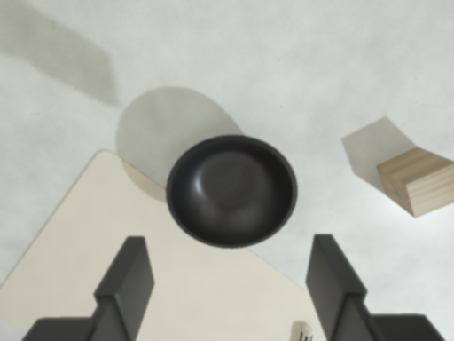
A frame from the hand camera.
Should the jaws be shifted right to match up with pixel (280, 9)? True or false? True.
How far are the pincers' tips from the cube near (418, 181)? 12.6 centimetres.
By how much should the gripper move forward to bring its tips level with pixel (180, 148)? 8.0 centimetres.
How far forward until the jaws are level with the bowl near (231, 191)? 7.5 centimetres.
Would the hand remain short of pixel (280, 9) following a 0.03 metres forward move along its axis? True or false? True.
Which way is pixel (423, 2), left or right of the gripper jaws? Right.
